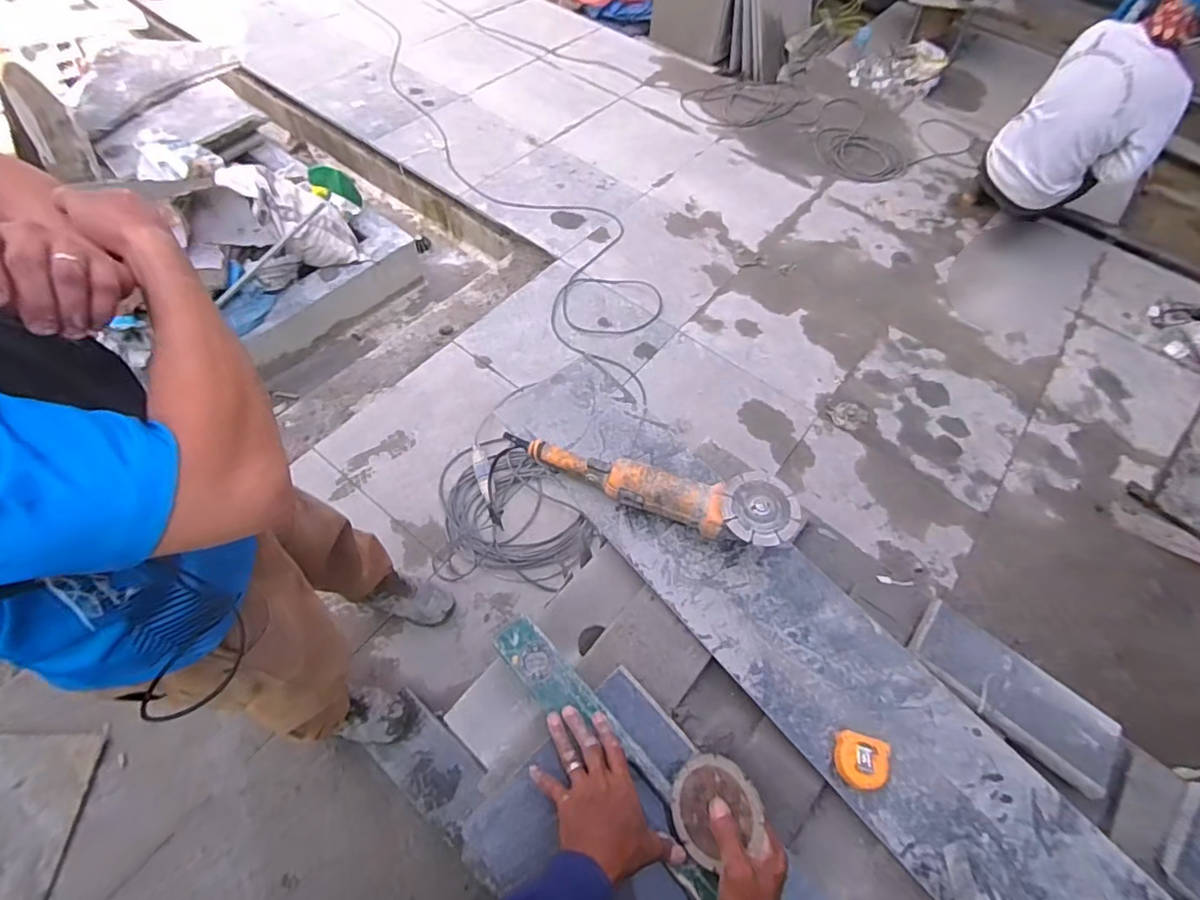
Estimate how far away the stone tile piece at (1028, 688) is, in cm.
75.5
